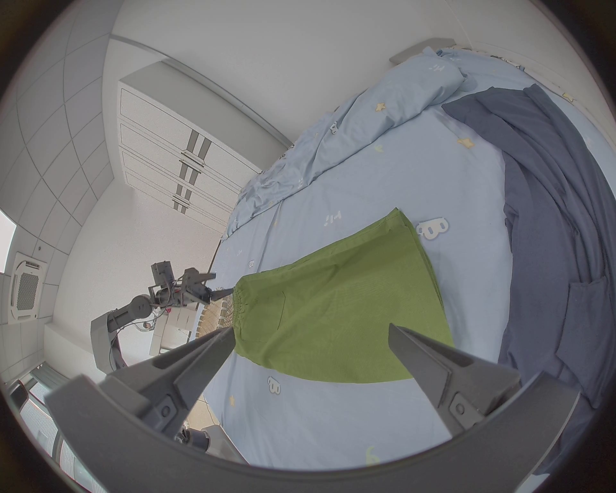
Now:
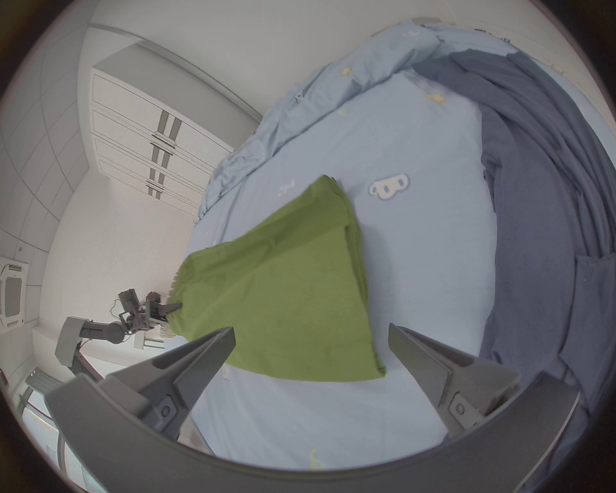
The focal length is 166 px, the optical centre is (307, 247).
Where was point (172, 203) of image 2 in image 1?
[197, 219]
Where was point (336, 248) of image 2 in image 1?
[399, 282]
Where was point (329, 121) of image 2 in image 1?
[366, 155]
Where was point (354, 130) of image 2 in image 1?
[394, 169]
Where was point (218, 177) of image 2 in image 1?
[250, 198]
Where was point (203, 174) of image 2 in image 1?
[230, 193]
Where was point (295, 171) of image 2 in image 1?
[340, 203]
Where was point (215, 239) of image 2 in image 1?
[252, 260]
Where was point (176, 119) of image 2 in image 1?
[206, 140]
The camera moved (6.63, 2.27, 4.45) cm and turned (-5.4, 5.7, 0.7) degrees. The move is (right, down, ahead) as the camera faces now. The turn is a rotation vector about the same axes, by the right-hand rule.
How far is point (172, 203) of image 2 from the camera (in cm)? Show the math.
In image 1: (197, 219)
Lens distortion: too large to triangulate
Estimated depth ≈ 185.5 cm
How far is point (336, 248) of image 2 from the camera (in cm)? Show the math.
In image 1: (399, 282)
Lens distortion: too large to triangulate
Estimated depth ≈ 15.4 cm
